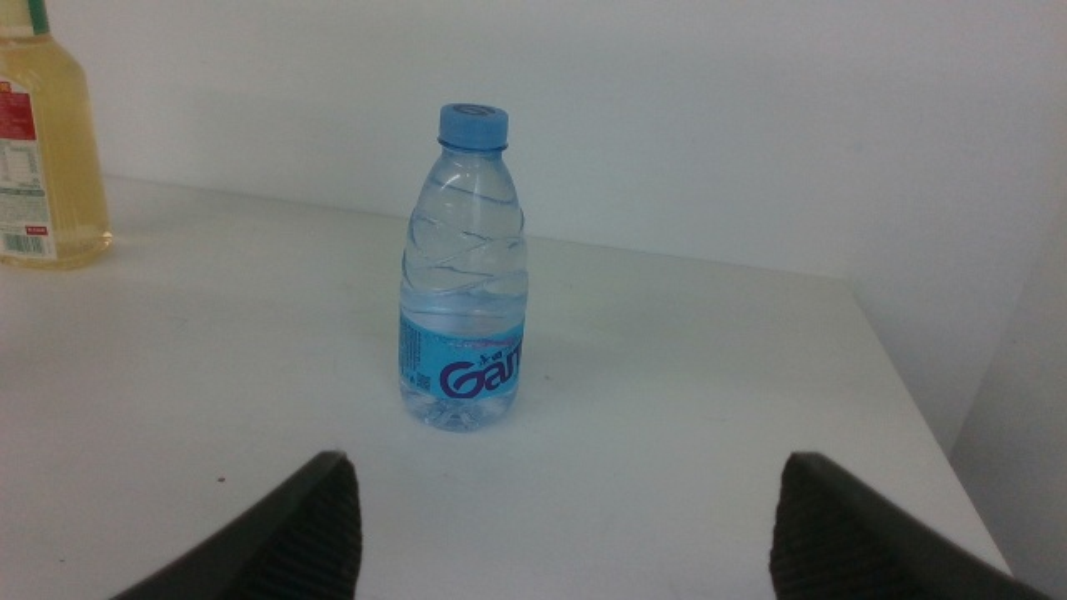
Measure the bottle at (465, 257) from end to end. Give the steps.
Physical span: about 17.0 cm
Edge pixels: (454, 431), (476, 105)
Span in the image = sqrt((476 - 454)^2 + (431 - 105)^2) = 327 px
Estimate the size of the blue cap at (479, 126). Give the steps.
Physical span: about 3.0 cm
Edge pixels: (441, 124), (506, 129)
Span in the image = sqrt((506 - 441)^2 + (129 - 124)^2) = 65 px
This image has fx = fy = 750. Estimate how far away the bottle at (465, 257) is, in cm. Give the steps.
Depth = focal length * physical span / span in the image = 750 * 17.0 / 327 = 39.0 cm
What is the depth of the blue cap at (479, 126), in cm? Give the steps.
Depth = focal length * physical span / span in the image = 750 * 3.0 / 65 = 34.6 cm
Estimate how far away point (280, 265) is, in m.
0.567
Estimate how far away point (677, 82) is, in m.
0.599
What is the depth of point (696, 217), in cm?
65.0
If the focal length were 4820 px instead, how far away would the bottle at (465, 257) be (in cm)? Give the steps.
Depth = focal length * physical span / span in the image = 4820 * 17.0 / 327 = 250.6 cm
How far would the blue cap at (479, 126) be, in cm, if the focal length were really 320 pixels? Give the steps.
Depth = focal length * physical span / span in the image = 320 * 3.0 / 65 = 14.8 cm
